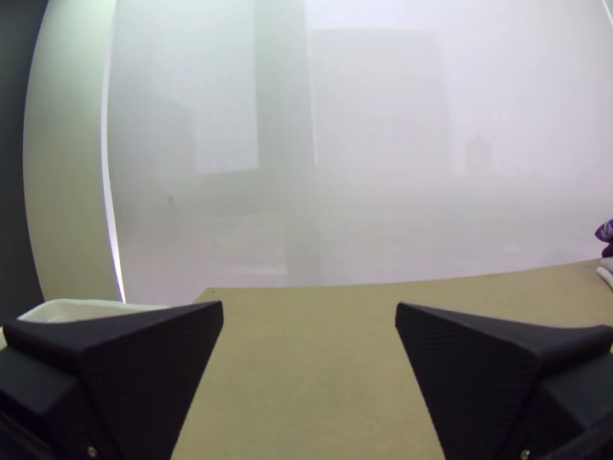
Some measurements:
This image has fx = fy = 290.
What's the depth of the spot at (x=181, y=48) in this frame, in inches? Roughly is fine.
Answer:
approx. 24 in
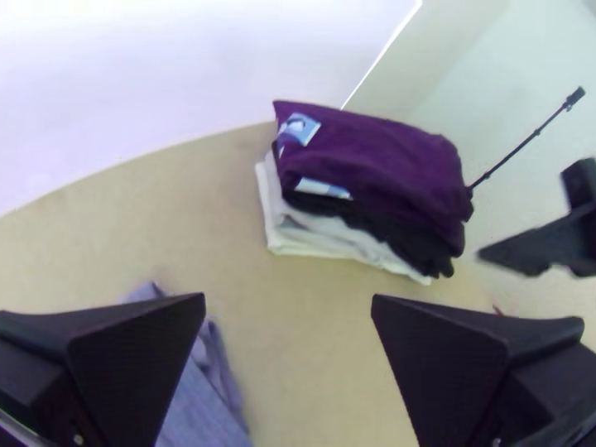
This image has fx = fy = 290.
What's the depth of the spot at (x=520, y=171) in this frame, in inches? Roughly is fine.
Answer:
approx. 50 in
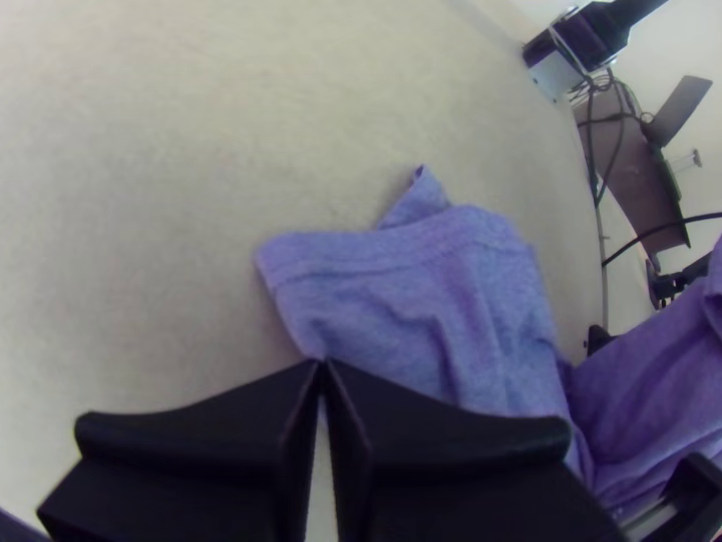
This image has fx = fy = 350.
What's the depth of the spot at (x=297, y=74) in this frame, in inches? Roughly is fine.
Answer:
approx. 7 in
